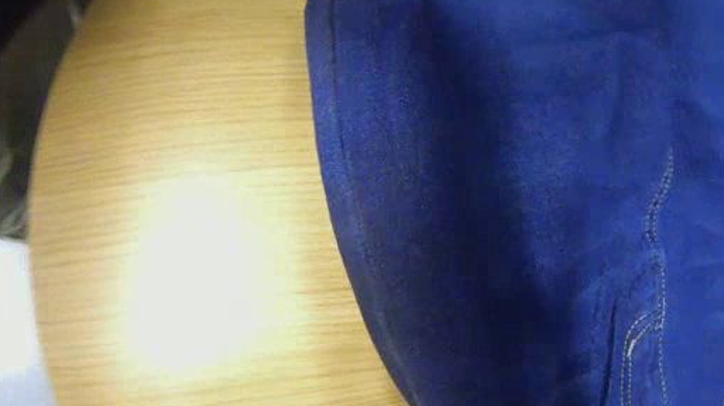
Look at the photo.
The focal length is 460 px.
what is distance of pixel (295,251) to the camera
~15.4cm.
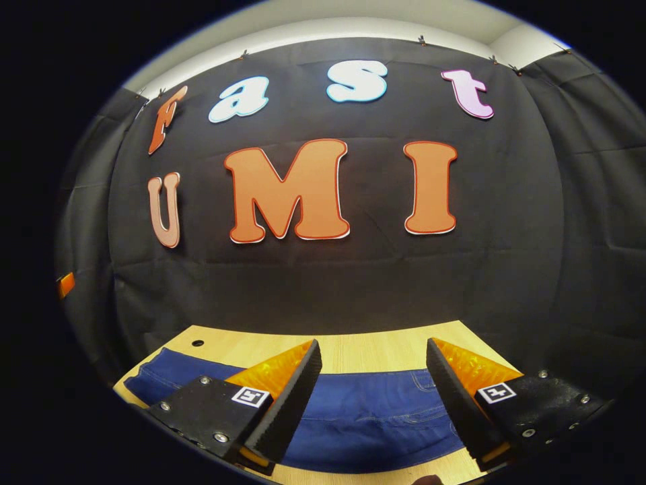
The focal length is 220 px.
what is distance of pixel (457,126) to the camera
~44.1cm.
